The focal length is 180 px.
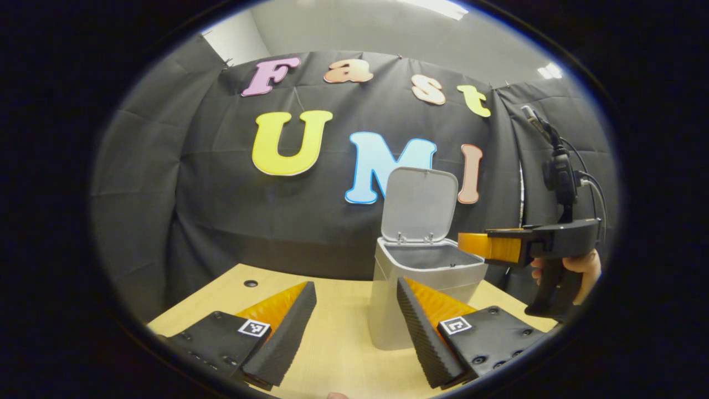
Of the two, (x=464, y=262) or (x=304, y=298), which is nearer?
(x=304, y=298)

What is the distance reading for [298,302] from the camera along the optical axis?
0.100 metres

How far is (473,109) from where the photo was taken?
0.654 meters

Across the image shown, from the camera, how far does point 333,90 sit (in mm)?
645

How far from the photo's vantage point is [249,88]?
24.52 inches

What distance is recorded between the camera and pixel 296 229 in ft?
2.216

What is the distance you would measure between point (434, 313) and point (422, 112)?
2.750ft

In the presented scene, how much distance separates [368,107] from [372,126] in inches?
4.41

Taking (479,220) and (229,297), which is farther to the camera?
(479,220)

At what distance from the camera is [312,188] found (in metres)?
0.664

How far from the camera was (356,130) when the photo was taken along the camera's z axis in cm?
65.9

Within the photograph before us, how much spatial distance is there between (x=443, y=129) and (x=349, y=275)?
846 millimetres

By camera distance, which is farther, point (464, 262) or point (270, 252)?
point (270, 252)

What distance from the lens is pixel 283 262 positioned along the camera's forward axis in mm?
689

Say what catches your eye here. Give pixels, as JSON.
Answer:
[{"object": "tabletop", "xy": [343, 344]}]

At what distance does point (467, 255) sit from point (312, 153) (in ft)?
2.119

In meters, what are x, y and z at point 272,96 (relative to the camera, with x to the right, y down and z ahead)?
(-0.390, -0.588, 0.633)

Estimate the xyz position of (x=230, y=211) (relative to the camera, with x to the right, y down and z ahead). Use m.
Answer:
(-0.552, 0.035, 0.654)
